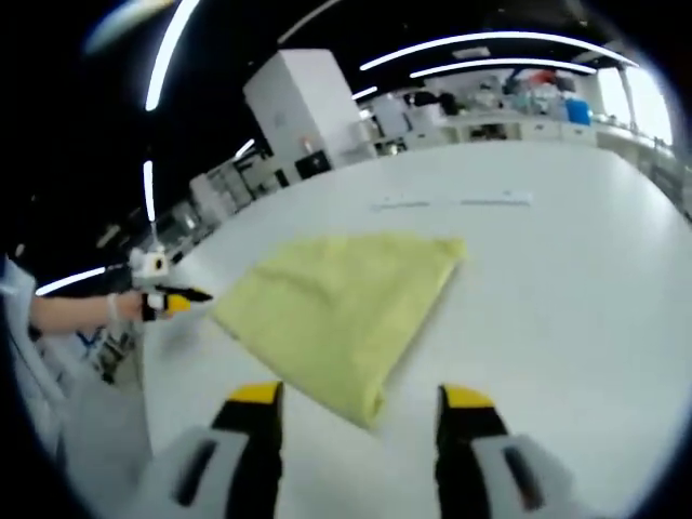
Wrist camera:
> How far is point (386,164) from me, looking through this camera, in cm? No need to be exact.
Maybe 75cm.
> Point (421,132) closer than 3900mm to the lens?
yep
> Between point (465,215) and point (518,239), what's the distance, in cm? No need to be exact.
I get 10cm.
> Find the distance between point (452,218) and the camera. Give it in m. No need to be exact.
Estimated at 0.30m.
